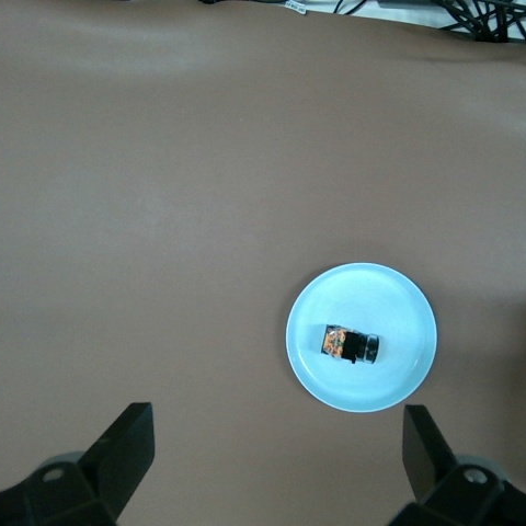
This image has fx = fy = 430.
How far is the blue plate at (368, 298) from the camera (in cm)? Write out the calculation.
True size ≈ 18.8 cm
Opposite edges: (286, 337), (436, 337)
Size in pixels = 436 - 286 = 150 px
Depth = focal length × true size / size in pixels = 430 × 18.8 / 150 = 53.9 cm
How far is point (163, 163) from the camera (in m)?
0.537
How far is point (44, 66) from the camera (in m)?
0.533
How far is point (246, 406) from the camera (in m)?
0.544
